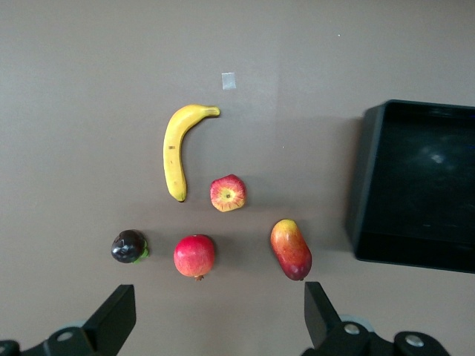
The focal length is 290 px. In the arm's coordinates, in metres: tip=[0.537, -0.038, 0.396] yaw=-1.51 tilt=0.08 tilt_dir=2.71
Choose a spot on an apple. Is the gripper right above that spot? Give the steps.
Apple: pixel (228, 194)
Where the gripper would land: (242, 182)
Gap right in the picture: about -0.023 m
Gap up in the picture: about -0.018 m
Picture right, in the arm's axes = (cos(yaw), sin(yaw)) = (cos(-1.51), sin(-1.51)) = (0.061, -0.998)
Picture up, in the arm's axes = (-sin(yaw), cos(yaw)) = (0.998, 0.061)
Move = gap right * picture right + gap up * picture up = -0.023 * (0.061, -0.998) + (-0.018) * (0.998, 0.061) = (-0.019, 0.022) m
Goal = tip + move = (0.537, -0.038) + (-0.019, 0.022) = (0.518, -0.016) m
Length of the move = sqrt((-0.019)^2 + 0.022^2) = 0.029 m
Lined up (within 0.02 m)? 0.029 >= 0.02, so no
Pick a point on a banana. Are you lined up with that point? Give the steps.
Banana: pixel (176, 151)
Where the gripper would land: (242, 182)
Gap right in the picture: about -0.119 m
Gap up in the picture: about 0.058 m
Picture right, in the arm's axes = (cos(yaw), sin(yaw)) = (cos(-1.51), sin(-1.51)) = (0.061, -0.998)
Picture up, in the arm's axes = (-sin(yaw), cos(yaw)) = (0.998, 0.061)
Move = gap right * picture right + gap up * picture up = -0.119 * (0.061, -0.998) + 0.058 * (0.998, 0.061) = (0.051, 0.122) m
Goal = tip + move = (0.537, -0.038) + (0.051, 0.122) = (0.588, 0.084) m
Length of the move = sqrt(0.051^2 + 0.122^2) = 0.132 m
Lined up (within 0.02 m)? 0.132 >= 0.02, so no
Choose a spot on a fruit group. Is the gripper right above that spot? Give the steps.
Fruit group: pixel (194, 256)
Where the gripper would land: (242, 182)
Gap right in the picture: about -0.088 m
Gap up in the picture: about -0.130 m
Picture right, in the arm's axes = (cos(yaw), sin(yaw)) = (cos(-1.51), sin(-1.51)) = (0.061, -0.998)
Picture up, in the arm's axes = (-sin(yaw), cos(yaw)) = (0.998, 0.061)
Move = gap right * picture right + gap up * picture up = -0.088 * (0.061, -0.998) + (-0.130) * (0.998, 0.061) = (-0.135, 0.080) m
Goal = tip + move = (0.537, -0.038) + (-0.135, 0.080) = (0.402, 0.042) m
Length of the move = sqrt((-0.135)^2 + 0.080^2) = 0.157 m
Lined up (within 0.02 m)? 0.157 >= 0.02, so no
